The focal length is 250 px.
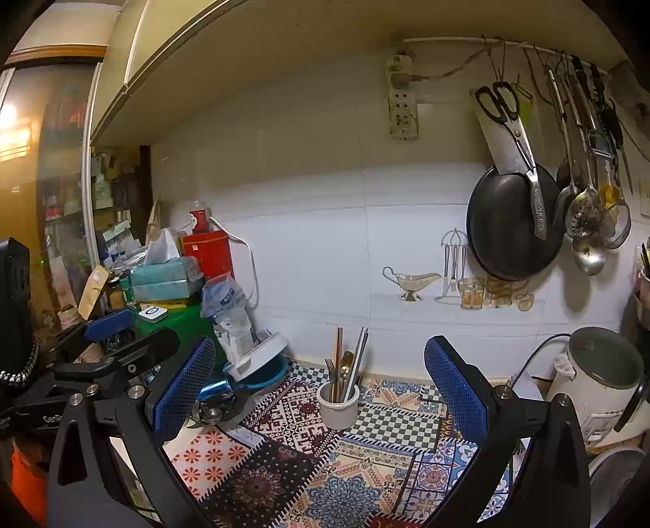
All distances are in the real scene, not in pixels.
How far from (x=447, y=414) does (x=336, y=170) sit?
0.631 meters

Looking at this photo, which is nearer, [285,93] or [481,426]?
[481,426]

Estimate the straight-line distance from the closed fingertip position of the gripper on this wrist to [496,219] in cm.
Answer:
40.3

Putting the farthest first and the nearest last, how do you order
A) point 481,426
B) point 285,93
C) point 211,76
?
point 285,93, point 211,76, point 481,426

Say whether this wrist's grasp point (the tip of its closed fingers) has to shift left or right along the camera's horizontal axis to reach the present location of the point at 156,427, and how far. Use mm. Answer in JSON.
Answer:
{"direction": "left", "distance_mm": 54}

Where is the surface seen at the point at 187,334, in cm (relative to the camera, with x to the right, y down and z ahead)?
(-33.7, 16.9, 56.7)

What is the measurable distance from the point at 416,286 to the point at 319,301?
251 mm

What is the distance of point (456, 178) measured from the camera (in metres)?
0.431

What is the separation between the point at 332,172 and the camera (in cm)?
54.3

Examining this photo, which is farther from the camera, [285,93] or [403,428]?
[285,93]

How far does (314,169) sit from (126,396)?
1.879 feet

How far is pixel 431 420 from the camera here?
18.16 inches

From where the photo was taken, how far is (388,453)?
40.0cm

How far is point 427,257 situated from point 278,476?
552 millimetres

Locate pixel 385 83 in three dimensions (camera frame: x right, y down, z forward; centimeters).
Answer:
(14.7, -40.5, 42.5)

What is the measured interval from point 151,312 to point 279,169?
502 millimetres

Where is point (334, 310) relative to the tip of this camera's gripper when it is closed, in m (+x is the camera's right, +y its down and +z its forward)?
(0.041, 0.073, 0.510)

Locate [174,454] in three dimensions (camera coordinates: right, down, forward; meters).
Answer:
(-0.330, 0.425, 0.383)

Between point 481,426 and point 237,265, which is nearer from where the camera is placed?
point 481,426

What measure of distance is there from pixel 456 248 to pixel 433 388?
35.9 cm

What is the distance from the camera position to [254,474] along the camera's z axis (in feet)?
1.197

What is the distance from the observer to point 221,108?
62.1 centimetres

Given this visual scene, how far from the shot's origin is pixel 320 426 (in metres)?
0.500

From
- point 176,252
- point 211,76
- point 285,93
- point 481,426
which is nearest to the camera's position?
point 481,426

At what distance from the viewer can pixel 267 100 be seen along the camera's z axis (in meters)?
0.553

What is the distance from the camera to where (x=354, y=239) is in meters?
0.566

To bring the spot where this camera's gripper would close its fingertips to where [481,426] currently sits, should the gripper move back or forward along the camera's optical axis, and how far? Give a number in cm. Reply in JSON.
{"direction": "back", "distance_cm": 7.2}
